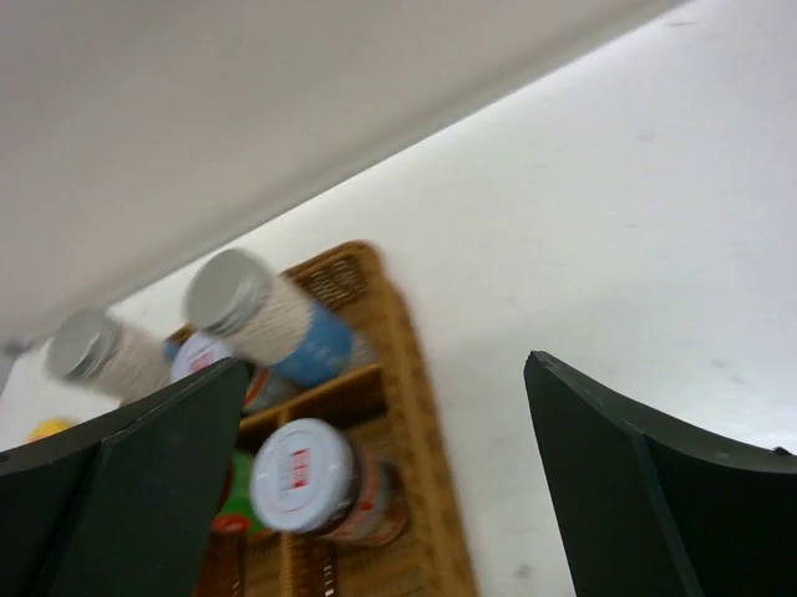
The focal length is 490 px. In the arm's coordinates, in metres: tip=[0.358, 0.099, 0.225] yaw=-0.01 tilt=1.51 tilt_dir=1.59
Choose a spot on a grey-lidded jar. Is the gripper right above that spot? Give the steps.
Grey-lidded jar: at (101, 353)
Going straight down, the gripper lands at: (563, 508)
Error right in the picture ≈ -0.269 m
Error up in the picture ≈ 0.106 m
Picture right, in the arm's axes = (cos(yaw), sin(yaw)) = (cos(-0.01), sin(-0.01)) = (1.000, -0.010)
Picture up, in the arm's axes = (-sin(yaw), cos(yaw)) = (0.010, 1.000)
Move = error right × picture right + error up × picture up = -0.269 × (1.000, -0.010) + 0.106 × (0.010, 1.000) = (-0.268, 0.109) m
Goal = tip + move = (0.358, 0.099) + (-0.268, 0.109) = (0.090, 0.208) m
Distance to move = √((-0.268)² + 0.109²) = 0.289 m
Lined up (within 0.02 m)? 0.289 ≥ 0.02, so no
